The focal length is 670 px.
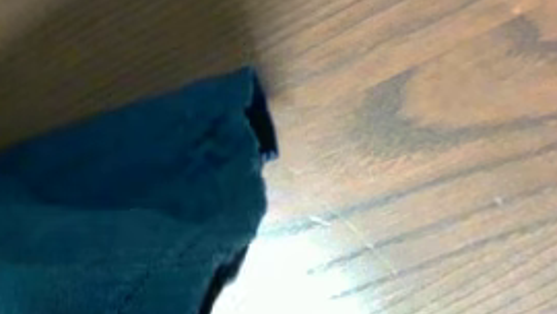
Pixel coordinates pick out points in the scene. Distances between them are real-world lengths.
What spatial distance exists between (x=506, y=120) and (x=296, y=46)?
10.5 centimetres

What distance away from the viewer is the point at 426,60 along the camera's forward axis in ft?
1.09

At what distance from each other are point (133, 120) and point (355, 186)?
0.11 metres

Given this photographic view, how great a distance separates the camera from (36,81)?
0.34 metres

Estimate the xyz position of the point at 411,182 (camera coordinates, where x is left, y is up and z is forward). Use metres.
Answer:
(-0.063, -0.012, 0.339)

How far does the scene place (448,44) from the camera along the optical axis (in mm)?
332

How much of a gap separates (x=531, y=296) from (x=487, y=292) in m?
0.02

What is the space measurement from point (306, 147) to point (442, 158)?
6.5 centimetres

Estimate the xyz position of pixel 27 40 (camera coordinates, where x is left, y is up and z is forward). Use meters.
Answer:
(0.131, 0.061, 0.335)

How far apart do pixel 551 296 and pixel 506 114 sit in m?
0.09

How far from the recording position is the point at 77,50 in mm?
335

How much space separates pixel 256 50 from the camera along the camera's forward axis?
0.33 m

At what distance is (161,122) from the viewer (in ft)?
1.05

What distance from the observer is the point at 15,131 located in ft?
1.11

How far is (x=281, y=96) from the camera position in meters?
0.34

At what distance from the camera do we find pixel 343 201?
340 mm

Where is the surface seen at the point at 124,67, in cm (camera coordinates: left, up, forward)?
(7.9, 4.6, 33.6)

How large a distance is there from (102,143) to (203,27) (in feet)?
0.25
